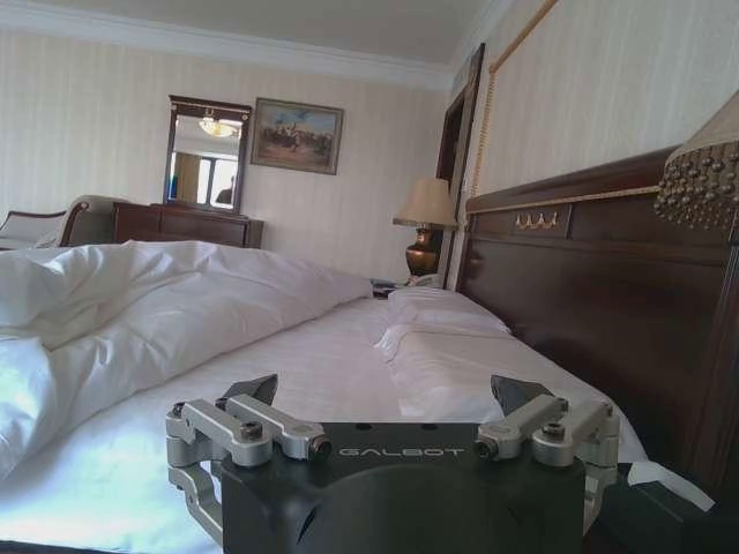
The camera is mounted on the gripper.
Could you tell me how far apart the spot at pixel <291, 200> and the spot at pixel <310, 148> really are, in centimeters?
=> around 51 cm
Guess how far the spot at pixel <620, 379> is from the lens. [centimeters]
=> around 101 cm
Estimate the distance that separates the spot at pixel <468, 315> and the spot at pixel <441, 182>. [centimeters]
=> around 142 cm
Which one is closer to the lens, the spot at pixel <468, 315> or the spot at pixel <310, 148>, in this image?
=> the spot at pixel <468, 315>
What depth would a depth sensor at the camera report for the spot at pixel <411, 128>, in centimeters?
=> around 417 cm
